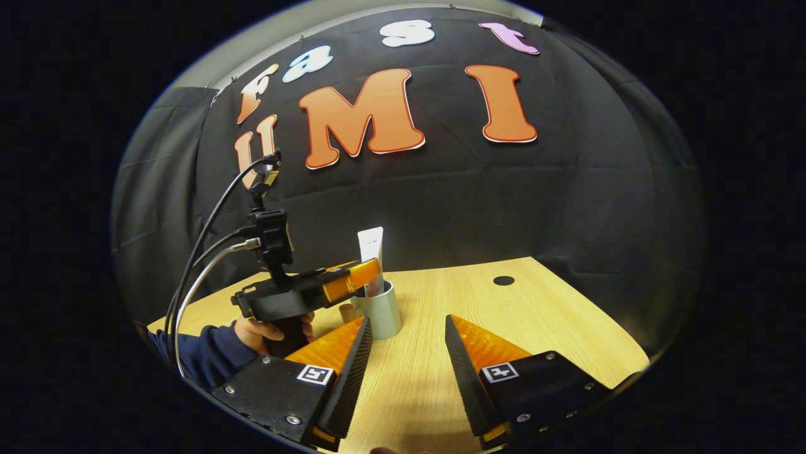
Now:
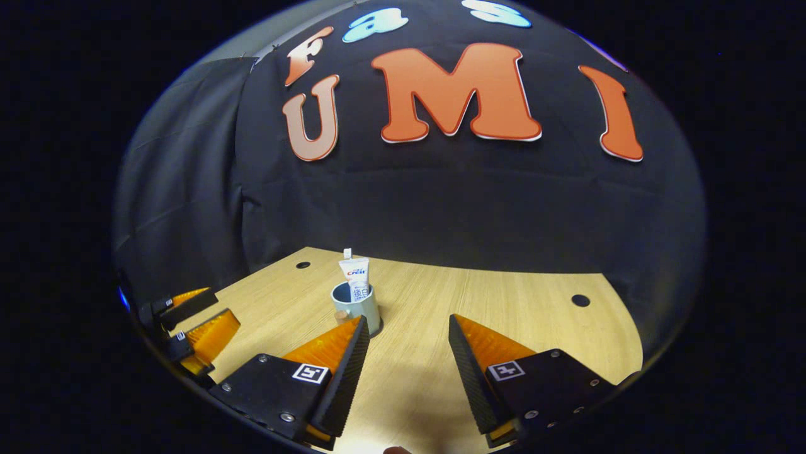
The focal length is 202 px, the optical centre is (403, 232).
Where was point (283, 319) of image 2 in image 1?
hidden
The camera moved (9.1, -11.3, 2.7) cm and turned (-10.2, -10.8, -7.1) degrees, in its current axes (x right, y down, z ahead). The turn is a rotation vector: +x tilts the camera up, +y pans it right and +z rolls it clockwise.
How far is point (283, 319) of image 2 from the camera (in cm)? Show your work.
Same point in image 1: hidden, so can't triangulate
Estimated depth ≈ 37.7 cm
